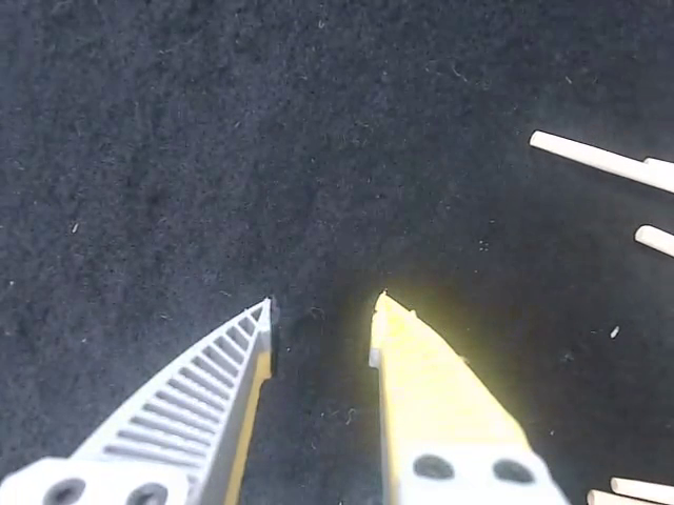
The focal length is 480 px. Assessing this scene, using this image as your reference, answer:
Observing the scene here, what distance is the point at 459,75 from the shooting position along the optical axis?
15.4cm

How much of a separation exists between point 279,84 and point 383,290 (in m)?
0.073

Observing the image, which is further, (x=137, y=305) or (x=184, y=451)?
(x=137, y=305)

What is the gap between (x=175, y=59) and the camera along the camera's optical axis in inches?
6.01

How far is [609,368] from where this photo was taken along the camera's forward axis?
0.150 meters

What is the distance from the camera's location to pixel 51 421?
0.149 meters

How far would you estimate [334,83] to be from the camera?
0.503ft

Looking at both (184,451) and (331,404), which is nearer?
(184,451)

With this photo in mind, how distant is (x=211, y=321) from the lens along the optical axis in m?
0.150

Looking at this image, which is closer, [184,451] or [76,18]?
[184,451]

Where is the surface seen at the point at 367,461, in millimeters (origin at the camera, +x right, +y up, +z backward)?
(13, -67, -149)

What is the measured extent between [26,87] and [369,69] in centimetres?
10.9

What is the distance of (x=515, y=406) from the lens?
0.492 feet

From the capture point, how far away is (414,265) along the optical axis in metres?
0.151

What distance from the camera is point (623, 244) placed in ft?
0.499

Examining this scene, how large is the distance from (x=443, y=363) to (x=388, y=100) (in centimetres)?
8.8

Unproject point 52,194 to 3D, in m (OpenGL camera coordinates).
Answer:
(-0.086, 0.016, -0.151)

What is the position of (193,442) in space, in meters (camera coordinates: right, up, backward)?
(-0.022, -0.034, -0.082)

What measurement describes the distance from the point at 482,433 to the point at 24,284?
0.140 m

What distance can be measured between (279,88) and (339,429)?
109 mm

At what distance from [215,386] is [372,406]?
68 mm
